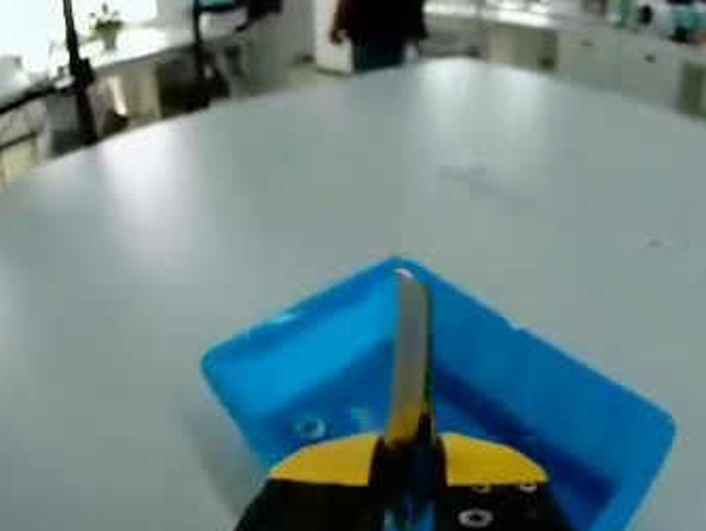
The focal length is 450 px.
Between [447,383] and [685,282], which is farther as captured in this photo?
[685,282]

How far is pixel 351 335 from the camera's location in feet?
0.792

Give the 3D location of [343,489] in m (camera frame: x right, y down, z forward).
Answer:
(-0.003, 0.044, 0.079)

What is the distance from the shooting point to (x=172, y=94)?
7.624 ft

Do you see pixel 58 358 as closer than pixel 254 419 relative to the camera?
No

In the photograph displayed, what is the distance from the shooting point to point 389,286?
245mm

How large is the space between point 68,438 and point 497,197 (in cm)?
39.9

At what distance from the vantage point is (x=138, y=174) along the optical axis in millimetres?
495

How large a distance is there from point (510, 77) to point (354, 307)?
82.1cm

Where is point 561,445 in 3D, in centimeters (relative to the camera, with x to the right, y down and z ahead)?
(9.6, 8.9, 18.6)

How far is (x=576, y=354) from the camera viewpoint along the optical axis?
0.796ft

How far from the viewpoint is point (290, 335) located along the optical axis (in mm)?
216

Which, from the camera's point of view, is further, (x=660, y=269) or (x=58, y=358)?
(x=660, y=269)

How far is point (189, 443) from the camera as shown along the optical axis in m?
0.210

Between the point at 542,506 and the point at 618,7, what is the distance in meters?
4.903

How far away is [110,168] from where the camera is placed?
521 mm

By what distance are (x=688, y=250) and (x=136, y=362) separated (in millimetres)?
439
